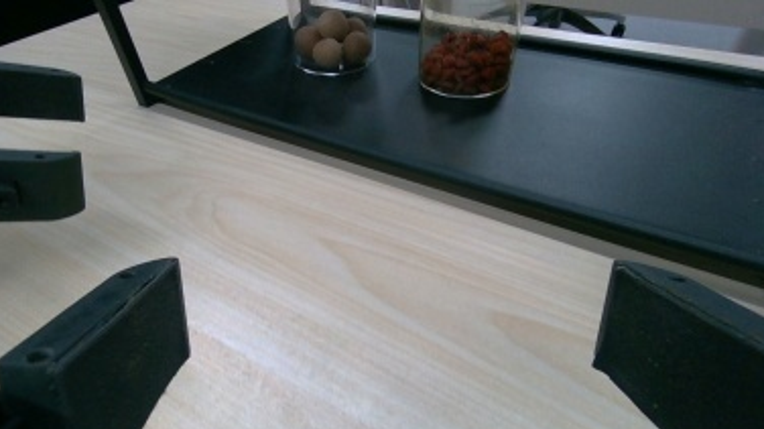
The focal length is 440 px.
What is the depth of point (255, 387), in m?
0.16
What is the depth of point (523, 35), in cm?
35.1
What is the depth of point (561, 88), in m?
0.30
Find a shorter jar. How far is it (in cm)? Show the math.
Pixel: (470, 27)
Edges: (419, 48), (515, 48)
Apparent size = 515 - 419 = 96 px
True size ≈ 6.0 cm
Depth = focal length × true size / apparent size = 440 × 6.0 / 96 = 27.5 cm
